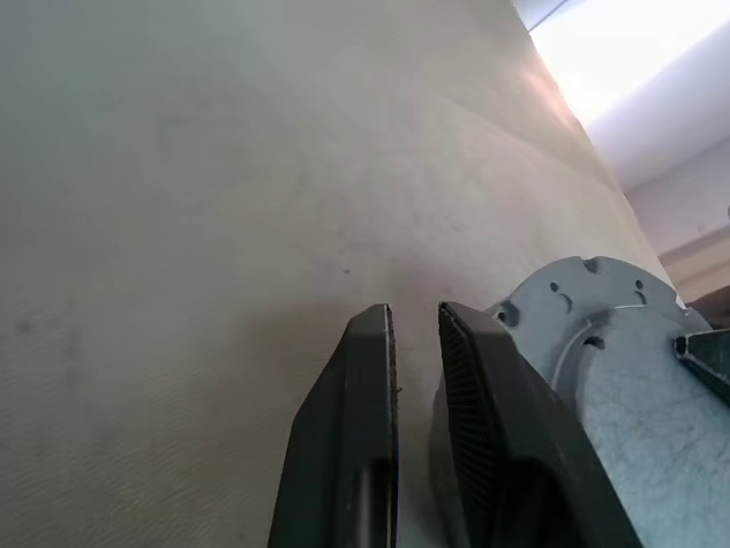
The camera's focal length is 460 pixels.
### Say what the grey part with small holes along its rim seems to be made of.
Metal

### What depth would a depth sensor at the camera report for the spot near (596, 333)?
approx. 10.8 centimetres

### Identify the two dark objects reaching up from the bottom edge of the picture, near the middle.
They are the black fingers of a gripper.

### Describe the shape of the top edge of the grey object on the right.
Rounded, like part of a circle

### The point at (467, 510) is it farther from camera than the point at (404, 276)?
no

